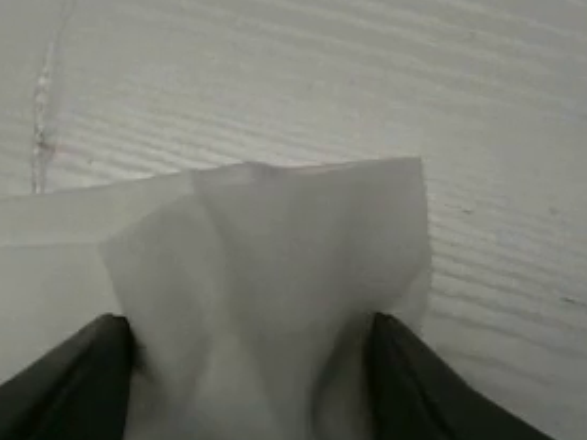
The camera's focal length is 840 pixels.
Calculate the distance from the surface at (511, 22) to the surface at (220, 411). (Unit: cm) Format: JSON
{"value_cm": 9}
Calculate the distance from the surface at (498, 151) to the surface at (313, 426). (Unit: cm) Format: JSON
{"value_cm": 6}
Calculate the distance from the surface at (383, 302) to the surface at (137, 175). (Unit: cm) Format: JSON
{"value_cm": 5}
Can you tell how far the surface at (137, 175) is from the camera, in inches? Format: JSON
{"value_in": 6}
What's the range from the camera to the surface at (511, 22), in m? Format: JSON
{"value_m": 0.15}
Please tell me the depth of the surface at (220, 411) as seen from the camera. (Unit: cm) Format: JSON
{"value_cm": 14}
